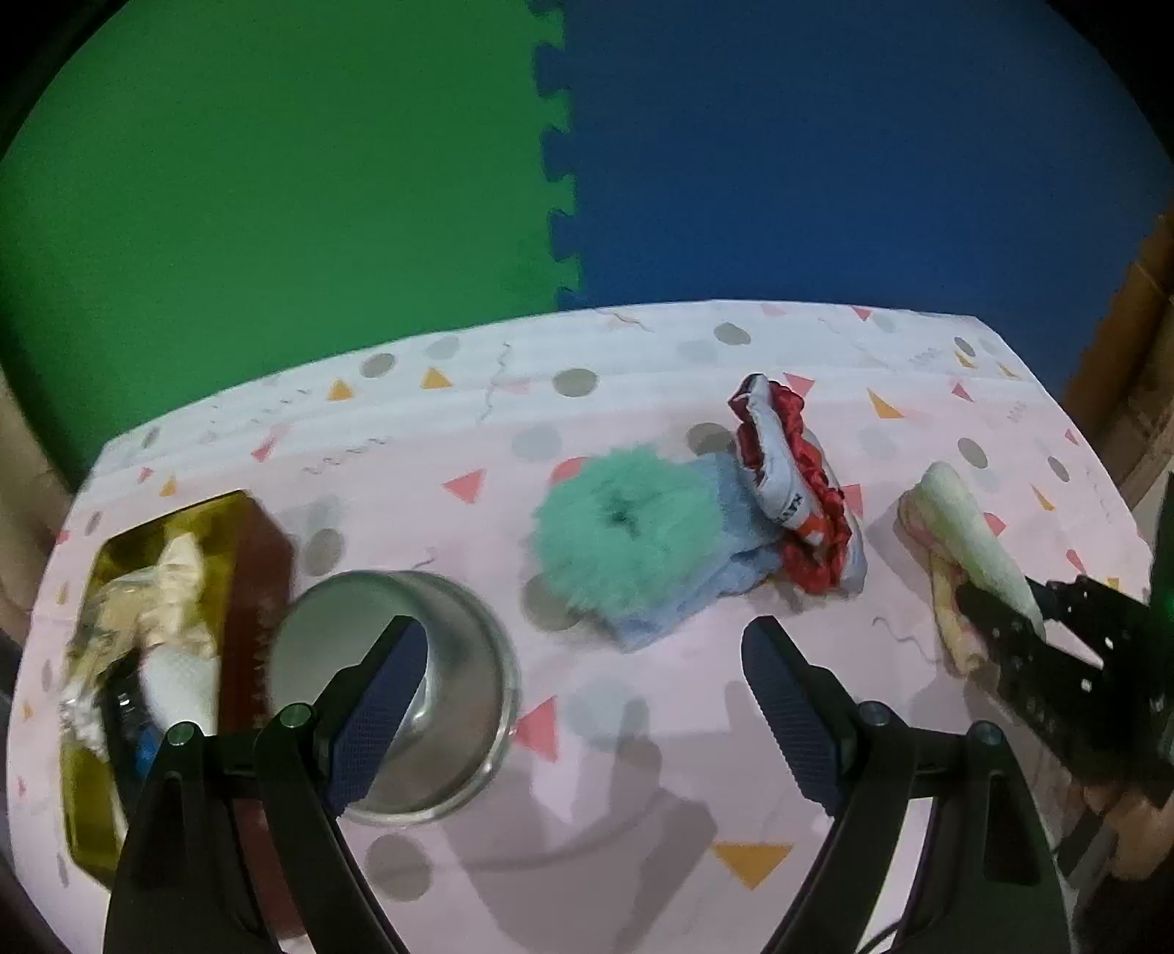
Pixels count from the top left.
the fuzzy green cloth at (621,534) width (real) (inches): 3.0
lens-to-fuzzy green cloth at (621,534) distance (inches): 6.5
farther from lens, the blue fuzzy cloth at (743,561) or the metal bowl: blue fuzzy cloth
